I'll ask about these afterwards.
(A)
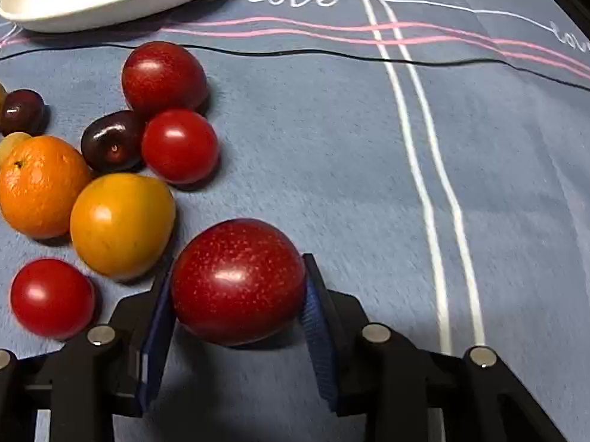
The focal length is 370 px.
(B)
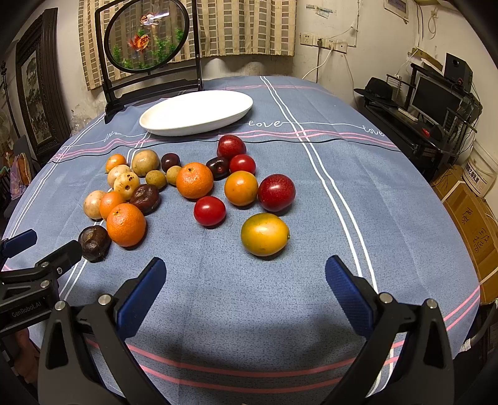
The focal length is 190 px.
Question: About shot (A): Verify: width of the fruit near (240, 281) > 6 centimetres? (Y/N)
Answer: N

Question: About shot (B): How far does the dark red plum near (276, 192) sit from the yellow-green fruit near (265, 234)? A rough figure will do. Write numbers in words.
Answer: five centimetres

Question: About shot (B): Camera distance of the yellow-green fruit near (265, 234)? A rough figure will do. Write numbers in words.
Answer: fifteen centimetres

